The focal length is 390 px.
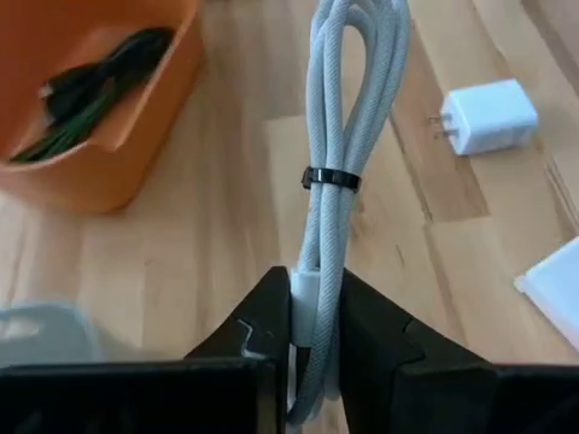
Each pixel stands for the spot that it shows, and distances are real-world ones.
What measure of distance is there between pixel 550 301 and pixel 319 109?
185mm

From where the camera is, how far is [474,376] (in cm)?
3.9

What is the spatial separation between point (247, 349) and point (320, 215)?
0.123ft

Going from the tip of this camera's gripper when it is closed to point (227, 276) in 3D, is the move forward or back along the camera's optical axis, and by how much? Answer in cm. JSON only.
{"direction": "forward", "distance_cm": 13.6}

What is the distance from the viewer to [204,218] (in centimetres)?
26.6

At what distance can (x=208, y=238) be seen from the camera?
0.259 m

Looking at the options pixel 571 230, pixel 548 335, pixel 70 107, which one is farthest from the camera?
pixel 70 107

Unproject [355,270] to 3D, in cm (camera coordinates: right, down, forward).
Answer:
(4.0, 3.3, 23.9)

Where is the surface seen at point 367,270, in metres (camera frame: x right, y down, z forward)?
(0.047, 0.033, 0.239)

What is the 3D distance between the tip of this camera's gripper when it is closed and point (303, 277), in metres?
0.023

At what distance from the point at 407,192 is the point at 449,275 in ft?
0.199

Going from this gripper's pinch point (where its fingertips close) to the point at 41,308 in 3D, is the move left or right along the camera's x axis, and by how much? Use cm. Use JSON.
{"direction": "left", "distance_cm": 11.4}

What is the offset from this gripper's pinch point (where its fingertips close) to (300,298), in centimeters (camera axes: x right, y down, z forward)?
(-0.6, -0.2, -2.2)

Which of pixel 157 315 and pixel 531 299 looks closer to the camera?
pixel 531 299

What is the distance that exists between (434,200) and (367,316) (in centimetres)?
19.9

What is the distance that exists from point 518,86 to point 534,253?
0.107 metres

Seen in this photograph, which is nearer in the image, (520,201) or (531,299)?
(531,299)

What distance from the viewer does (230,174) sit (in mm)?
280

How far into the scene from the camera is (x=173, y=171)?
0.940ft

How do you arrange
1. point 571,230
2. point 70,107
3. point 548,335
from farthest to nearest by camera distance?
point 70,107, point 571,230, point 548,335

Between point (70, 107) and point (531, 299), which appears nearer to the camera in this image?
point (531, 299)

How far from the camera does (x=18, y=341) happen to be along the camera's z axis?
188 millimetres

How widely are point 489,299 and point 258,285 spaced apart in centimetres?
18.2

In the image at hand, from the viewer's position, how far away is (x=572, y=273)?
0.208m

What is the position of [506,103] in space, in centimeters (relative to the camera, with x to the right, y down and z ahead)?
(13.7, -7.2, 24.9)

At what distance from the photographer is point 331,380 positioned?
0.086 m

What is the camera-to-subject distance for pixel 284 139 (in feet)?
0.951
